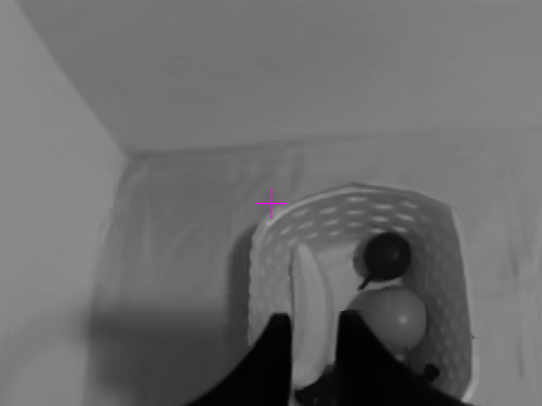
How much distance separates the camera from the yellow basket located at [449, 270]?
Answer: Roughly 35.9cm.
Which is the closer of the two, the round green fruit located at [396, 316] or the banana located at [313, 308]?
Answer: The round green fruit.
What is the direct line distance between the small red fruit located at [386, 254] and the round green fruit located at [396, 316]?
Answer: Roughly 7.0cm.
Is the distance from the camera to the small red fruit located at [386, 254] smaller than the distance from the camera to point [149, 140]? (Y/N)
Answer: Y.
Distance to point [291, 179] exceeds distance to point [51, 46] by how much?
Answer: Roughly 11.2cm.
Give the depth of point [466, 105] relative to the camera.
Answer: Roughly 46.7cm.
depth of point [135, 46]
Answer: Roughly 41.7cm.
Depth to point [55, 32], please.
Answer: Roughly 39.2cm.
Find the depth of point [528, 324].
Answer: Roughly 38.0cm.
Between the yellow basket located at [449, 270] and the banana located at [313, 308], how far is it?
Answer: Roughly 14.4cm.
